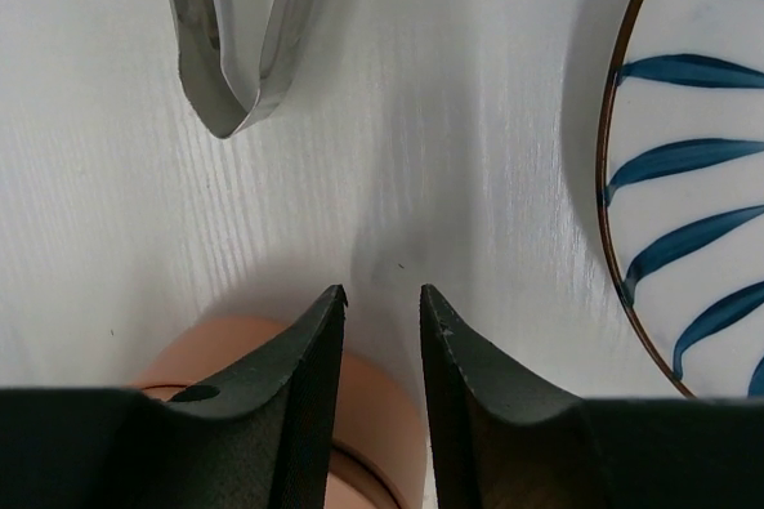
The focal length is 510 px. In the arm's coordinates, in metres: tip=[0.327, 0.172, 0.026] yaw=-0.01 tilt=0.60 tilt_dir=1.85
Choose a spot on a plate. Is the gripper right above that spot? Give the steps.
Plate: pixel (702, 137)
Where the gripper would land: (386, 277)
Offset right in the image ≈ 0.082 m
Offset up in the image ≈ 0.049 m
Image right, in the arm's axes = (cos(yaw), sin(yaw)) = (cos(-0.01), sin(-0.01)) = (1.000, -0.010)
Image up, in the arm's axes = (-sin(yaw), cos(yaw)) = (0.010, 1.000)
Move = offset right × image right + offset up × image up = 0.082 × (1.000, -0.010) + 0.049 × (0.010, 1.000) = (0.082, 0.048) m
New position = tip + move = (0.327, 0.172) + (0.082, 0.048) = (0.409, 0.220) m
Length of the move = √(0.082² + 0.048²) = 0.095 m
Lined up (within 0.02 m)? 0.095 ≥ 0.02, so no
